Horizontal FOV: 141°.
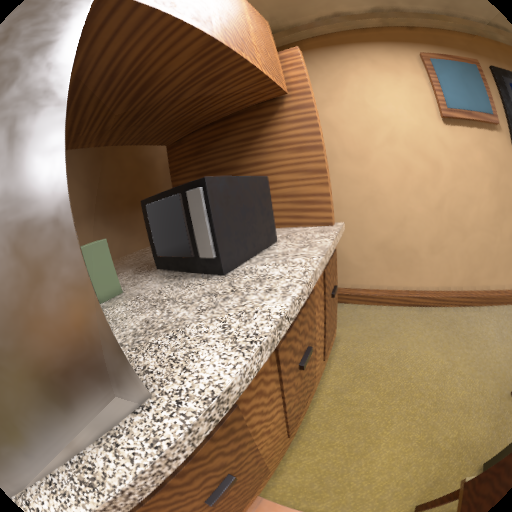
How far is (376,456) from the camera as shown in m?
0.551

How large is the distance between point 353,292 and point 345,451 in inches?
60.88

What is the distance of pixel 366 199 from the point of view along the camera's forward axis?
5.574ft

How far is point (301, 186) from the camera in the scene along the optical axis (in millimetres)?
1273

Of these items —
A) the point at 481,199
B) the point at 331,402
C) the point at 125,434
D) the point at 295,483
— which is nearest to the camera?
the point at 125,434

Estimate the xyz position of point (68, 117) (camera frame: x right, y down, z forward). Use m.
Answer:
(-0.976, -0.721, 0.588)

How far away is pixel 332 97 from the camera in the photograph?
1489 millimetres

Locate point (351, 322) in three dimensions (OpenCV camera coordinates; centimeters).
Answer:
(86.6, 60.3, 168.6)

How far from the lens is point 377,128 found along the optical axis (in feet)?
4.620

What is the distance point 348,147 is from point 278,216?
102.6 cm

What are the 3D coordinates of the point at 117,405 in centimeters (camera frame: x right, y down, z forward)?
(-19.2, 20.7, 19.0)

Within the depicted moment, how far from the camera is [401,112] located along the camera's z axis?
1.226 metres

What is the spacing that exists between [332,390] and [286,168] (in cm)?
146.9

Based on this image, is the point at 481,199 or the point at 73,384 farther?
the point at 481,199

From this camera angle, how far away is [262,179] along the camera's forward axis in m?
0.932

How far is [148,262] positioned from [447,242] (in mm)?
2464

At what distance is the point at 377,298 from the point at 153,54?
7.919ft

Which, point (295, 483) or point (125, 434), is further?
point (295, 483)

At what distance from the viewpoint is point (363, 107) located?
1.390m

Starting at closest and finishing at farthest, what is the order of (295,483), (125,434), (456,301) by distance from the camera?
(125,434)
(295,483)
(456,301)

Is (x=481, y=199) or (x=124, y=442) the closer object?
(x=124, y=442)

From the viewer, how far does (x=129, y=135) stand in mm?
1170

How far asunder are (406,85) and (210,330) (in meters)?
2.354
